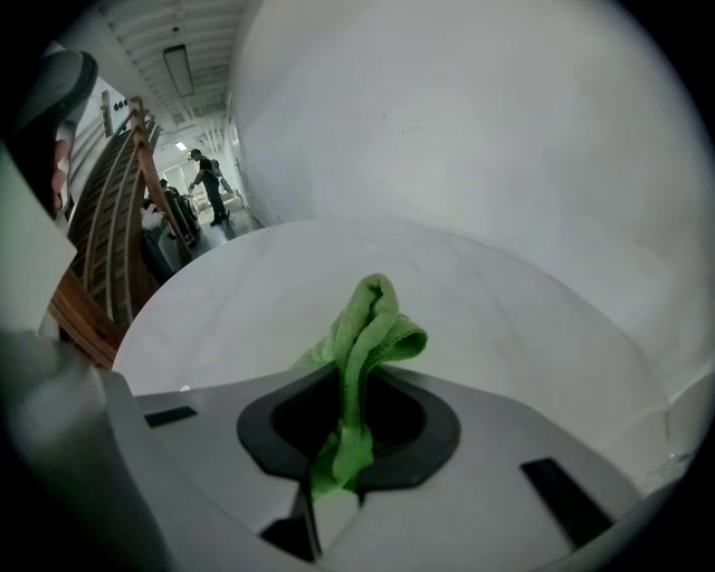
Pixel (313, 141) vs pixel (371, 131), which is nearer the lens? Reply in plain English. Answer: It's pixel (371, 131).
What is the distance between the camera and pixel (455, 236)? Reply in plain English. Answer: About 27.6 cm.
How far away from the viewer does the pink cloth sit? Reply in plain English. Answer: I can't spot any pink cloth.
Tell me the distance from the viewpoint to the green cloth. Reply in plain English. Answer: 9.2 cm from the camera.
